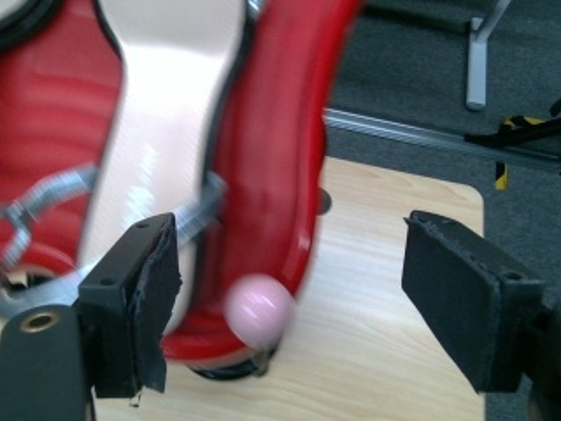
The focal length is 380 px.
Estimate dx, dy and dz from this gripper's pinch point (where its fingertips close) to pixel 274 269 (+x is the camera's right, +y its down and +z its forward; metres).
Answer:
(-0.006, 0.021, 0.078)

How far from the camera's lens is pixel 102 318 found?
0.220ft

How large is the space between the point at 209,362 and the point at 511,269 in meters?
0.160

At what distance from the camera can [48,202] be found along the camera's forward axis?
20.6 cm

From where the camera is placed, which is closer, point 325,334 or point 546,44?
point 325,334

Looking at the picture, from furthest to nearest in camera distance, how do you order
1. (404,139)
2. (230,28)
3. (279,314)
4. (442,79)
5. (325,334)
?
1. (442,79)
2. (404,139)
3. (325,334)
4. (230,28)
5. (279,314)

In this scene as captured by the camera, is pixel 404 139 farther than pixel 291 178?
Yes

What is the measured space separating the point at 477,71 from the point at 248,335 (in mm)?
1670

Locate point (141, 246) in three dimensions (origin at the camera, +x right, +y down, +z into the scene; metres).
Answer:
(-0.031, 0.008, 0.081)

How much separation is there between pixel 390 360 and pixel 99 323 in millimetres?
485

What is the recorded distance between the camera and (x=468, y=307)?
0.077m

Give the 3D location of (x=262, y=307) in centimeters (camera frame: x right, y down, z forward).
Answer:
(-0.8, 4.1, 16.2)

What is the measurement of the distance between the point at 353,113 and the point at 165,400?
3.986 ft

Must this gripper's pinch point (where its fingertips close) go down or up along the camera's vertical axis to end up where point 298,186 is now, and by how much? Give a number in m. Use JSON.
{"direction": "up", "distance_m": 0.021}

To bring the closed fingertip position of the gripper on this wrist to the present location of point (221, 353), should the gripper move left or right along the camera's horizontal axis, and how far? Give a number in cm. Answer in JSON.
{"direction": "left", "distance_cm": 3.2}

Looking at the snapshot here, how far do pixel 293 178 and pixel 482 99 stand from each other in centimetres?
151.7

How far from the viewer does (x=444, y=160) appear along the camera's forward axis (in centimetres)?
136.4

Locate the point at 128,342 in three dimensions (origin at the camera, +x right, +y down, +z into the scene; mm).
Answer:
(-28, 24, 68)

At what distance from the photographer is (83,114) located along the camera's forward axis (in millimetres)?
213

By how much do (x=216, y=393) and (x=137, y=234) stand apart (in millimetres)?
434

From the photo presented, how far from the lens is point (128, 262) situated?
0.075 metres

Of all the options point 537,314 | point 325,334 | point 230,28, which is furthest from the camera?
point 325,334

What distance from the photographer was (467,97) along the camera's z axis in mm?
1470

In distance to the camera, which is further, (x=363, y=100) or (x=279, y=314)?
(x=363, y=100)

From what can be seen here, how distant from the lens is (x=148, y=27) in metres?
0.197

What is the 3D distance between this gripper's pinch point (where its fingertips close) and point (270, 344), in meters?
0.076

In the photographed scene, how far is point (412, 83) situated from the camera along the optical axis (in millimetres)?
1511
